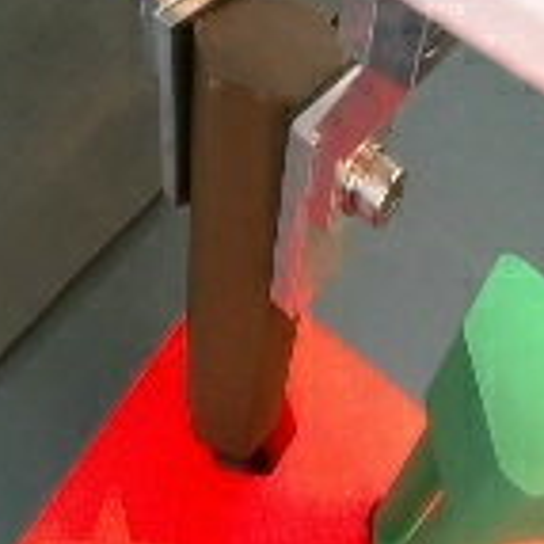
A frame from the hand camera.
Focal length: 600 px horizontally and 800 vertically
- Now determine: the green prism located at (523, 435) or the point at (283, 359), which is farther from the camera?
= point at (283, 359)
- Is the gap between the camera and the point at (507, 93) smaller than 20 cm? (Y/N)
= N
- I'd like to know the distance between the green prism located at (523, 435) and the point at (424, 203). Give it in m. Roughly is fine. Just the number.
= 0.24
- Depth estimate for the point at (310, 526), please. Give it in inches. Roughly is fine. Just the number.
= 8
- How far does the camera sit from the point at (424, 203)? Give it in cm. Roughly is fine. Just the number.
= 35
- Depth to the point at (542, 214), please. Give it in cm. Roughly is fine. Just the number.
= 36
